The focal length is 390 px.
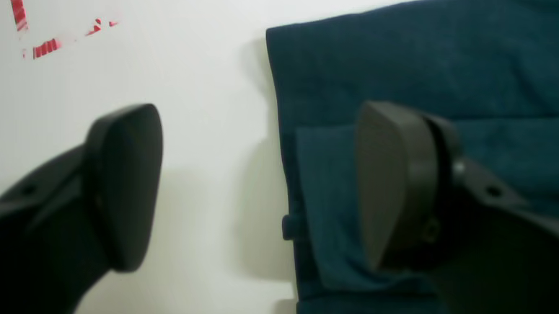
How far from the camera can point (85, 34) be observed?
250 mm

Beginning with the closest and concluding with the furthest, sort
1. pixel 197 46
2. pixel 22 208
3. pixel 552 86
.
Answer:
pixel 22 208, pixel 552 86, pixel 197 46

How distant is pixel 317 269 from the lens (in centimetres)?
18.3

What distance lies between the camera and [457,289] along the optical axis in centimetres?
8.2

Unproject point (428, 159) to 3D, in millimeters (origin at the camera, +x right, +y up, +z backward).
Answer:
(28, -1, -76)

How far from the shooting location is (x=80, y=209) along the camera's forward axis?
77 mm

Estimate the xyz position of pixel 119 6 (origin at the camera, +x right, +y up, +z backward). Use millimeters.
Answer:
(-101, 94, -242)

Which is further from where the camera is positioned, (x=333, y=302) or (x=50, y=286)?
(x=333, y=302)

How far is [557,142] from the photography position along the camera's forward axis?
15.4cm

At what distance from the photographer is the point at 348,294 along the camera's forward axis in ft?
0.606

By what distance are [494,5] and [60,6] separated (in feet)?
0.847

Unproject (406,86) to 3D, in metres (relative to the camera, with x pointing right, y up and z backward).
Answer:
(0.058, 0.032, -0.182)

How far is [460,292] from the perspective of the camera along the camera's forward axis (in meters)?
0.081

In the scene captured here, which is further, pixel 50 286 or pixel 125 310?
pixel 125 310

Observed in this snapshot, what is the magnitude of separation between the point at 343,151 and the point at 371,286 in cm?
6.1

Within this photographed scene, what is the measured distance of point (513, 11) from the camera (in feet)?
0.550

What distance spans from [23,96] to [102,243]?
23.8cm

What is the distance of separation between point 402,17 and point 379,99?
3.9 centimetres

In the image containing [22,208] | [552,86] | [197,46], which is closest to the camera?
[22,208]

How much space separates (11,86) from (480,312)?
30.9cm

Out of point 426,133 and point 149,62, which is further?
point 149,62

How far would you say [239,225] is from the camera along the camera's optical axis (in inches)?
8.37

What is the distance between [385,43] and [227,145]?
97mm
